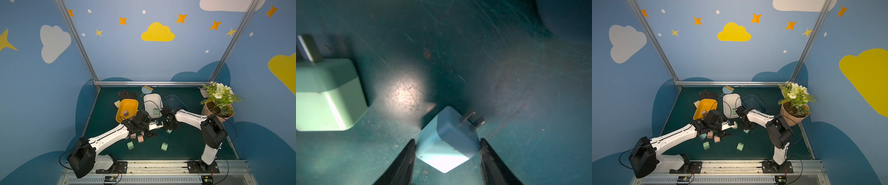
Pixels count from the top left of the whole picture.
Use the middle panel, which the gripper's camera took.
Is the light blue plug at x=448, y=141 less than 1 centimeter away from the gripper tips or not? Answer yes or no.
No
